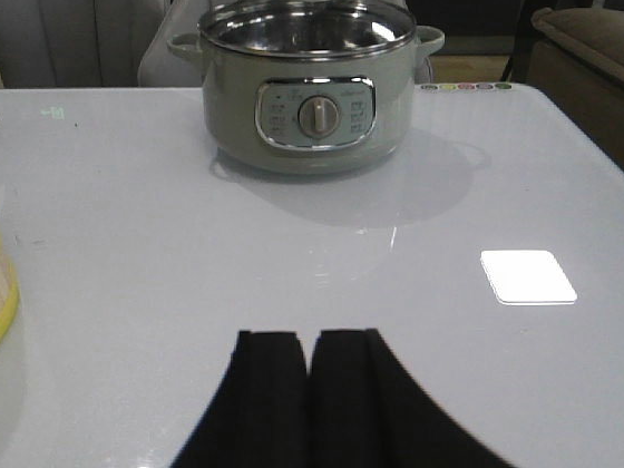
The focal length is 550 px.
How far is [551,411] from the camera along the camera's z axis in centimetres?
36.4

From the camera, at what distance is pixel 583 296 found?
0.455 m

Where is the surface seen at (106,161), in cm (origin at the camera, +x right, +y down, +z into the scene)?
(-24.3, -8.6, 64.5)

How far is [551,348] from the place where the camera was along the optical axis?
408 mm

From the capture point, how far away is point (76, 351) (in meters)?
0.405

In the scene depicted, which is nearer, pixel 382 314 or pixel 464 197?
pixel 382 314

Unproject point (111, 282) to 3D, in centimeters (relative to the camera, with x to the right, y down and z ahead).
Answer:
(-17.0, 4.1, 46.7)

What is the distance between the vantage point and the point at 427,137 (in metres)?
0.704

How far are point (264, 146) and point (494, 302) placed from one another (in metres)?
0.273

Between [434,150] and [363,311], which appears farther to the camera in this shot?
[434,150]

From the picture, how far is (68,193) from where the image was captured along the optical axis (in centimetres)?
58.5

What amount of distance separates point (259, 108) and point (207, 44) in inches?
3.60

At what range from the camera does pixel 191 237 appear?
0.520 metres

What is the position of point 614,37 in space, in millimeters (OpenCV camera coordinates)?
(715, -465, 1312)

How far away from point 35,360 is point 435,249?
33.8 cm

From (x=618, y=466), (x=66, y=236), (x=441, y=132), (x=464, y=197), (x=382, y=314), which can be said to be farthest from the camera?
(x=441, y=132)

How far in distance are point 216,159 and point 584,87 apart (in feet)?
3.685

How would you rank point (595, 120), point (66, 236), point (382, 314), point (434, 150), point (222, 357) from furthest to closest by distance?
point (595, 120), point (434, 150), point (66, 236), point (382, 314), point (222, 357)

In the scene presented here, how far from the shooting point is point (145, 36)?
131.4cm

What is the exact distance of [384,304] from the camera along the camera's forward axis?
0.440 metres

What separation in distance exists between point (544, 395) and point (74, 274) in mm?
381

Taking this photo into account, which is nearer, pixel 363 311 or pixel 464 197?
pixel 363 311

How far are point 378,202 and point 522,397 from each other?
25.6 cm
